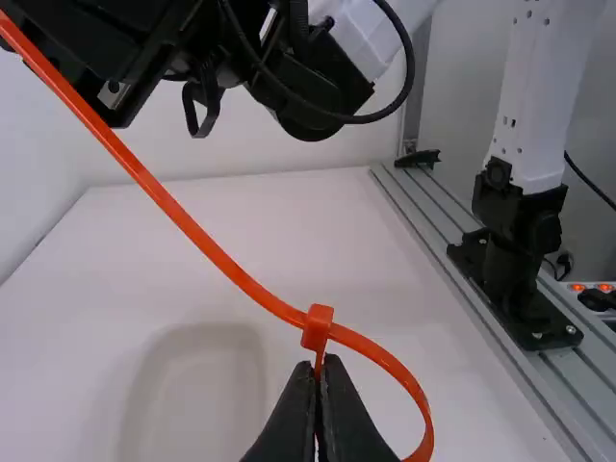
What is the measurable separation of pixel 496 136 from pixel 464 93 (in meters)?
0.556

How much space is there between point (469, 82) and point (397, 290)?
23.05 inches

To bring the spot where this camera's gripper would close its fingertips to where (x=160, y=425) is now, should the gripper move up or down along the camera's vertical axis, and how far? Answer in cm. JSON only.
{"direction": "down", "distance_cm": 15.2}

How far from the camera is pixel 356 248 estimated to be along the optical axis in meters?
0.620

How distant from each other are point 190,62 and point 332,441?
197 mm

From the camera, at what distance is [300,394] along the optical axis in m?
0.070

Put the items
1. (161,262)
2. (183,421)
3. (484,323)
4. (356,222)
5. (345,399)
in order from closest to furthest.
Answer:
(345,399) < (183,421) < (484,323) < (161,262) < (356,222)

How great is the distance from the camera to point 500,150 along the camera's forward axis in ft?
1.253

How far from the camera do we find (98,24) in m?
0.134

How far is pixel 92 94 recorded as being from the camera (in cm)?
17.3

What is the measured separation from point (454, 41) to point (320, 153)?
0.382 meters

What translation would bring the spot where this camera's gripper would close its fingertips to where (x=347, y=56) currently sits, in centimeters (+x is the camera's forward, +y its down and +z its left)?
(15.5, -15.4, -2.1)

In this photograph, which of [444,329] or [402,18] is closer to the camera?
[402,18]

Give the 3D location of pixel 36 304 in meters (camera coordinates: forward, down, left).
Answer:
(0.524, 0.099, 0.395)

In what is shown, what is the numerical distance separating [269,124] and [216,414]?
66.7 centimetres

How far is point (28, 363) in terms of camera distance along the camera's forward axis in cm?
43.8

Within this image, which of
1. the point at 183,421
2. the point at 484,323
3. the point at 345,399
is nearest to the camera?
the point at 345,399

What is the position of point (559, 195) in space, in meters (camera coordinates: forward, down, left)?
(0.380, -0.040, -0.248)

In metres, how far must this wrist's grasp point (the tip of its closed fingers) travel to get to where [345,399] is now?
0.028

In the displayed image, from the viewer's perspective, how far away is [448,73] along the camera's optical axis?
0.838m

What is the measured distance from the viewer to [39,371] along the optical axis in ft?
1.407

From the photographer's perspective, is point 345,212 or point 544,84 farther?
point 345,212

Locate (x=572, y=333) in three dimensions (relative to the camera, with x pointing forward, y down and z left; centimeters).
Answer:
(39.7, 10.5, -27.3)

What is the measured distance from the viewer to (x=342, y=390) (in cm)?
7.1

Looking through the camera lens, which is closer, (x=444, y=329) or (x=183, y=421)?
(x=183, y=421)

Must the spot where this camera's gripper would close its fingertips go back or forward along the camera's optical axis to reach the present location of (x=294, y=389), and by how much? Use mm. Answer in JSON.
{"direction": "back", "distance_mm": 23}

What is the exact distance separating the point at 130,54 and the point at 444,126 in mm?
865
